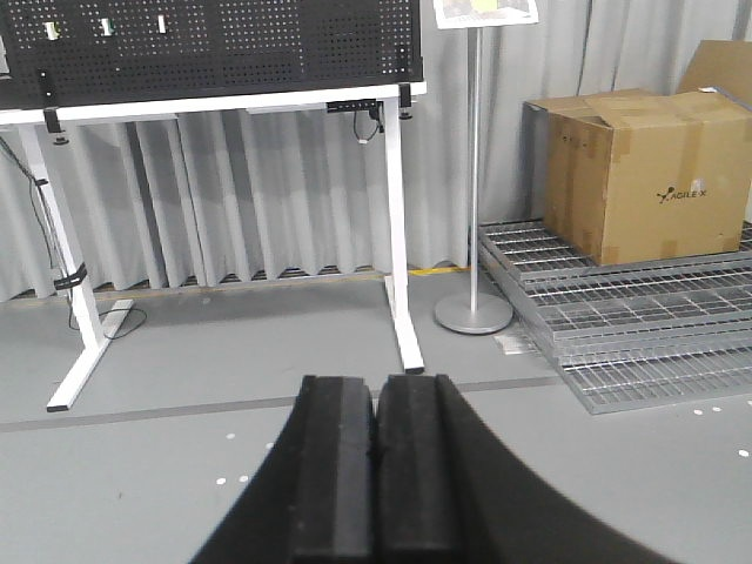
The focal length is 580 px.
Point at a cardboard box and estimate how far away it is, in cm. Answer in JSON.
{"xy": [651, 170], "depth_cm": 178.6}
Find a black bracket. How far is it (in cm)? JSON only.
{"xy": [72, 281], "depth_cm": 185.0}
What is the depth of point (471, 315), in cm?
202.4
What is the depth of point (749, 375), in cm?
164.4
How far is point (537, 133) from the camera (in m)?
2.42
